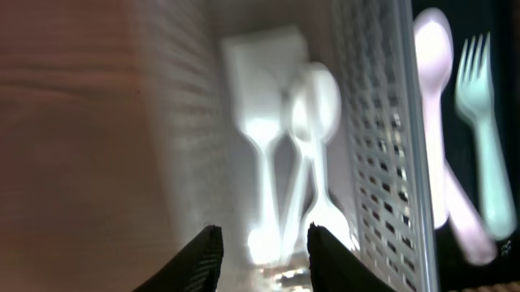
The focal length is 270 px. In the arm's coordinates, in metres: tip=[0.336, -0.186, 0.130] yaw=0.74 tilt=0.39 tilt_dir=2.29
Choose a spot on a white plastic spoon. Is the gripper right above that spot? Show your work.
White plastic spoon: pixel (434, 43)
Where the gripper would land: (259, 173)
Error right in the picture ~ 0.137 m
Error up in the picture ~ 0.110 m
Picture right, in the arm's axes = (cos(yaw), sin(yaw)) = (cos(0.74), sin(0.74)) = (0.738, 0.674)
Picture up, in the arm's axes = (-sin(yaw), cos(yaw)) = (-0.674, 0.738)
Move = error right * picture right + error up * picture up = 0.137 * (0.738, 0.674) + 0.110 * (-0.674, 0.738) = (0.027, 0.174) m
New position = tip + move = (0.336, -0.186) + (0.027, 0.174) = (0.363, -0.012) m
Distance to move = sqrt(0.027**2 + 0.174**2) = 0.176 m
Lined up (within 0.02 m)? 0.176 >= 0.02, so no
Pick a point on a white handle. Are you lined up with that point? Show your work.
White handle: pixel (497, 205)
Where the gripper would land: (259, 173)
Error right in the picture ~ 0.199 m
Error up in the picture ~ -0.022 m
Picture right, in the arm's axes = (cos(yaw), sin(yaw)) = (cos(0.74), sin(0.74)) = (0.738, 0.674)
Picture up, in the arm's axes = (-sin(yaw), cos(yaw)) = (-0.674, 0.738)
Move = error right * picture right + error up * picture up = 0.199 * (0.738, 0.674) + (-0.022) * (-0.674, 0.738) = (0.162, 0.118) m
New position = tip + move = (0.336, -0.186) + (0.162, 0.118) = (0.498, -0.068) m
Distance to move = sqrt(0.162**2 + 0.118**2) = 0.200 m
Lined up (within 0.02 m)? 0.200 >= 0.02, so no
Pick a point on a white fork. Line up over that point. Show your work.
White fork: pixel (475, 93)
Where the gripper would land: (259, 173)
Error right in the picture ~ 0.174 m
Error up in the picture ~ 0.070 m
Picture right, in the arm's axes = (cos(yaw), sin(yaw)) = (cos(0.74), sin(0.74)) = (0.738, 0.674)
Picture up, in the arm's axes = (-sin(yaw), cos(yaw)) = (-0.674, 0.738)
Move = error right * picture right + error up * picture up = 0.174 * (0.738, 0.674) + 0.070 * (-0.674, 0.738) = (0.081, 0.169) m
New position = tip + move = (0.336, -0.186) + (0.081, 0.169) = (0.417, -0.017) m
Distance to move = sqrt(0.081**2 + 0.169**2) = 0.187 m
Lined up to begin with (within 0.02 m)? 0.187 >= 0.02, so no
